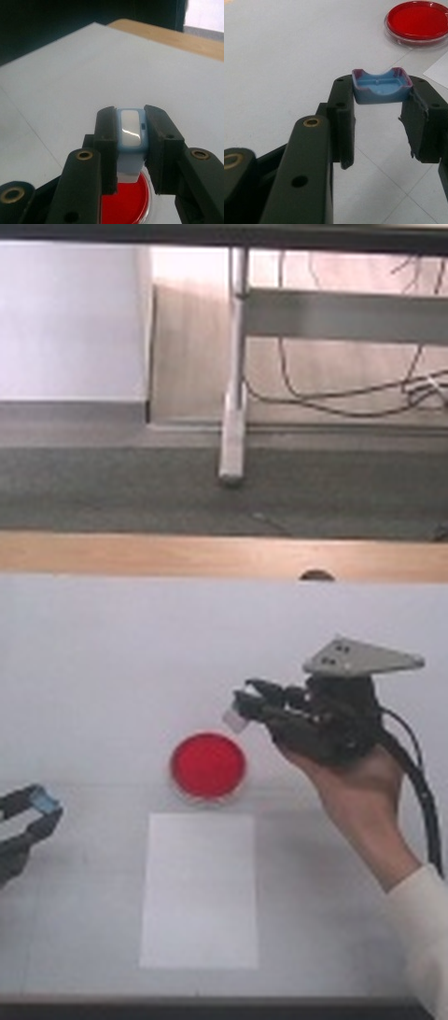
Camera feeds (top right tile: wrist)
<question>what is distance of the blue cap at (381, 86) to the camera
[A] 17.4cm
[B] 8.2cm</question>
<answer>B</answer>
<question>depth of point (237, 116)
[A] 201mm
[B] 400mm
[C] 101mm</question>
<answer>A</answer>
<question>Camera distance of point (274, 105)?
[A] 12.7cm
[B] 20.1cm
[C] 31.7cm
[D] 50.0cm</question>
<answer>B</answer>
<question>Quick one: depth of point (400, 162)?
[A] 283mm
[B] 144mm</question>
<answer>B</answer>
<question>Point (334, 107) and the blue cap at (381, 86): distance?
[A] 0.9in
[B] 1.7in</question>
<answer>A</answer>
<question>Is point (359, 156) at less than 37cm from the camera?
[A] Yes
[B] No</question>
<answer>A</answer>
